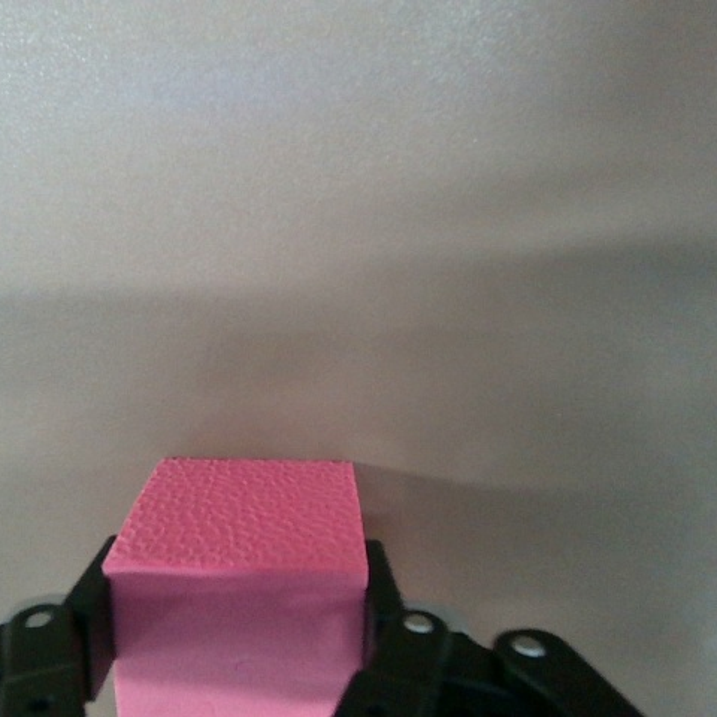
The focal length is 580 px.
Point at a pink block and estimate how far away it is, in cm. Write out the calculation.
Location: (235, 566)
Edge pixels: (112, 587), (365, 587)
Apparent size = 365 - 112 = 253 px
Physical size ≈ 5.6 cm
Distance = focal length · physical size / apparent size = 580 · 5.6 / 253 = 12.8 cm
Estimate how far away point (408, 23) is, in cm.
13.8
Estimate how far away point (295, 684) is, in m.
0.13
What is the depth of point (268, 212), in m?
0.15
